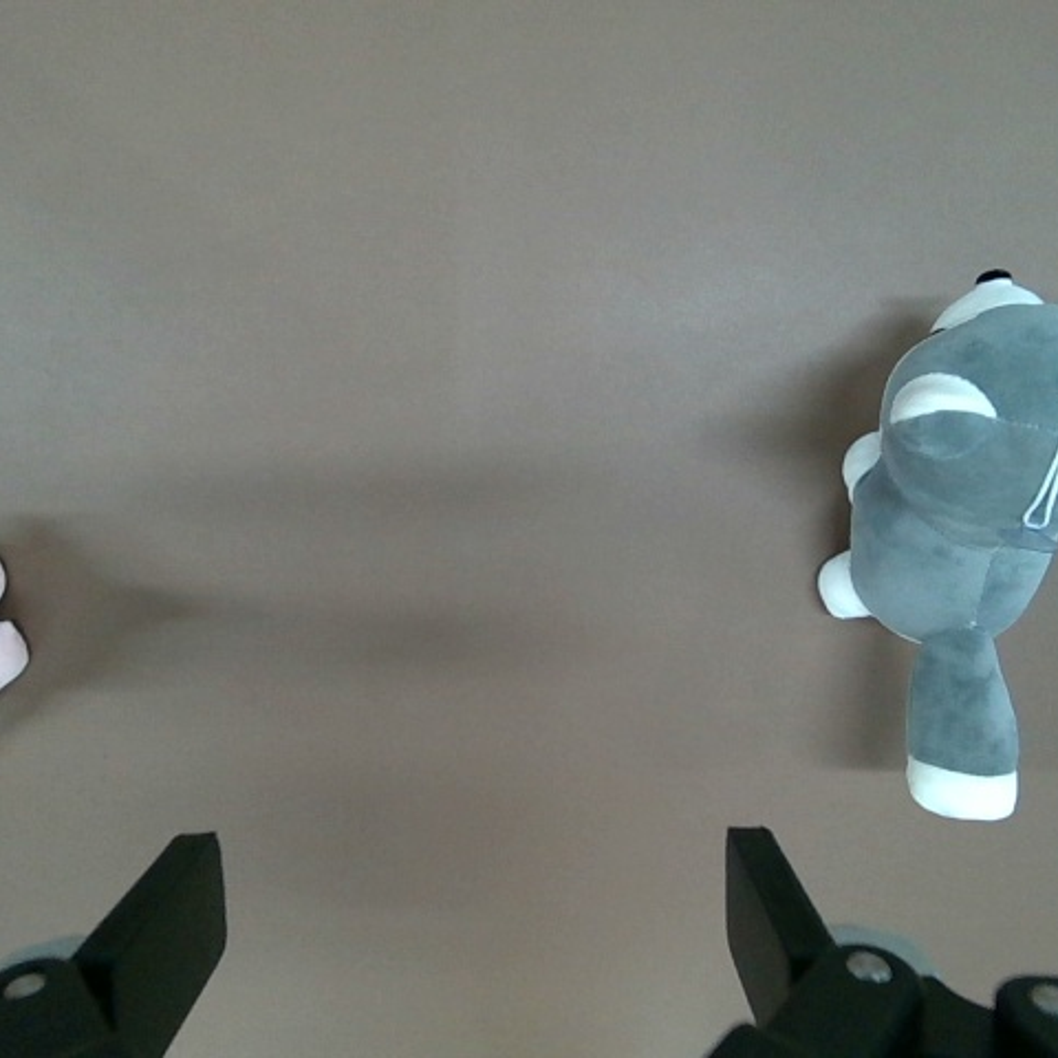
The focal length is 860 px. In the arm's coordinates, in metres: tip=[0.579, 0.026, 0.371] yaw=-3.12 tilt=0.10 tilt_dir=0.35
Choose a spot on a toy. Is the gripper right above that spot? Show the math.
Toy: at (1028, 413)
Where the gripper would land: (564, 540)
Error right in the picture: about 0.200 m
Error up in the picture: about 0.079 m
Picture right, in the arm's axes = (cos(yaw), sin(yaw)) = (cos(-3.12), sin(-3.12)) = (-1.000, -0.022)
Picture up, in the arm's axes = (-sin(yaw), cos(yaw)) = (0.022, -1.000)
Move = error right * picture right + error up * picture up = 0.200 * (-1.000, -0.022) + 0.079 * (0.022, -1.000) = (-0.198, -0.083) m
Target = tip + move = (0.579, 0.026) + (-0.198, -0.083) = (0.381, -0.057) m
Length of the move = sqrt((-0.198)^2 + (-0.083)^2) = 0.215 m
Lined up (within 0.02 m)? 0.215 >= 0.02, so no
